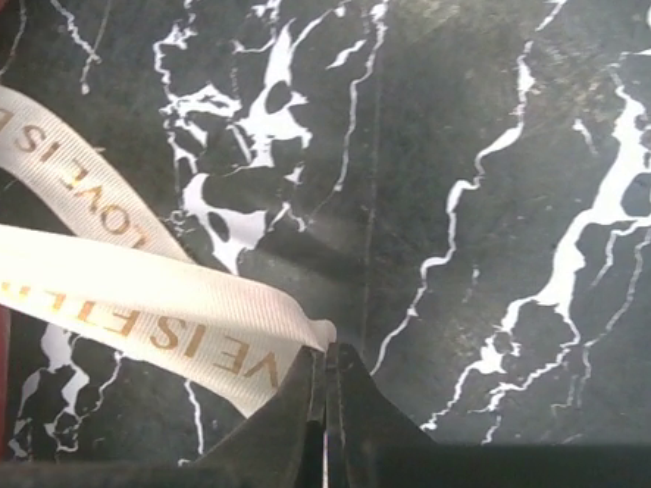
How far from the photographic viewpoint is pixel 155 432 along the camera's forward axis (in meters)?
0.220

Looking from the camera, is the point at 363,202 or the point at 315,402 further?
the point at 363,202

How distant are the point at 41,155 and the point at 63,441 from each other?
10.3 cm

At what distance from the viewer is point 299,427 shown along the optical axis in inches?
3.59

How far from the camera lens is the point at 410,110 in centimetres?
18.1

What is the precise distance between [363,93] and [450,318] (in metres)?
0.072

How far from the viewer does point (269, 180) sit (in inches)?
7.55

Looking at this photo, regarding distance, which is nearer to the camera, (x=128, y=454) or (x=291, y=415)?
(x=291, y=415)

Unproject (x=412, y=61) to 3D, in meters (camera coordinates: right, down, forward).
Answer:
(0.024, -0.050, 0.178)

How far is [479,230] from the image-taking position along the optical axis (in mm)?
187

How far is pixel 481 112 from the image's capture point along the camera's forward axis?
0.179m

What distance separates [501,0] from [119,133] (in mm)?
115

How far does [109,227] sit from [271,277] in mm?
52

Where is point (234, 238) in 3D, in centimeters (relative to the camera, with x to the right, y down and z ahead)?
(-2.8, -0.1, 19.8)

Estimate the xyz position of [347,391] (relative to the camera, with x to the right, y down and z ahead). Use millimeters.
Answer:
(4, 25, 105)

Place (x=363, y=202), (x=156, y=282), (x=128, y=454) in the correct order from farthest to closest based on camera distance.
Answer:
(x=128, y=454) > (x=363, y=202) > (x=156, y=282)

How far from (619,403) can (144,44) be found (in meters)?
0.180

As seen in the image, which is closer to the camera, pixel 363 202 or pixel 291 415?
pixel 291 415

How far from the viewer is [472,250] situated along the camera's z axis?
189 millimetres

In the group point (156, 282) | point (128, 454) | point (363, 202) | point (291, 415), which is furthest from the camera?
point (128, 454)

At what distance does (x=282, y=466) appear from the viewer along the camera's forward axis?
0.076 m

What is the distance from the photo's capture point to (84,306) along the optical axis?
163mm

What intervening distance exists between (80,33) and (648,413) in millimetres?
207
